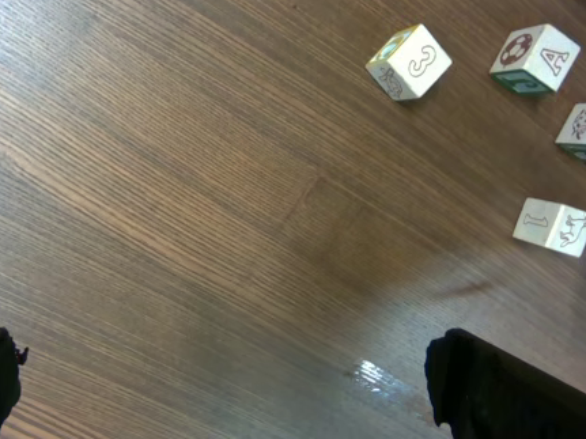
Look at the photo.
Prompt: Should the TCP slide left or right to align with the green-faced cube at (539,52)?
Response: right

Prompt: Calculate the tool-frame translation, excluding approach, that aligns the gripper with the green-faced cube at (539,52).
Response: right: 18.8cm, up: 3.4cm

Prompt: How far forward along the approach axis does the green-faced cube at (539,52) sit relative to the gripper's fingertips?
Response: 20.7cm

